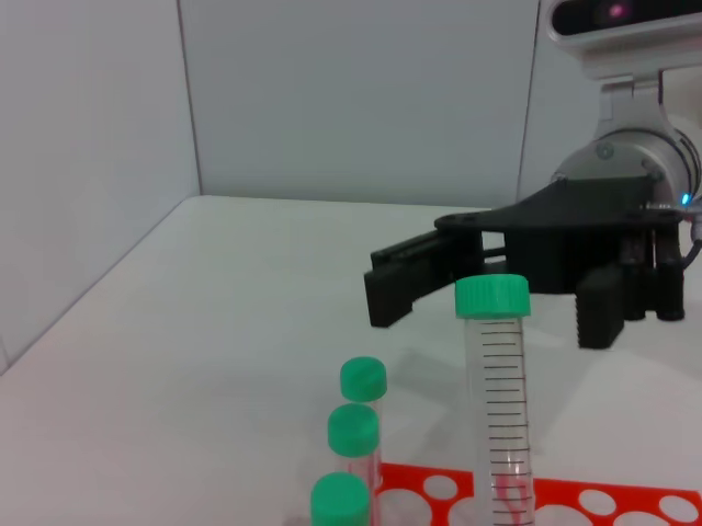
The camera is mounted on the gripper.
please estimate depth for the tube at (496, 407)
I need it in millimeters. 187 mm.
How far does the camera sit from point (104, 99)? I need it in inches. 23.0 in.
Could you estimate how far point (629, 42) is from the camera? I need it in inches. 12.6 in.
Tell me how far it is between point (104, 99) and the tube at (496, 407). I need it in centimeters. 50.5 cm.
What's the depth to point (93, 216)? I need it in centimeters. 58.4 cm.
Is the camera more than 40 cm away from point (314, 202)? Yes.
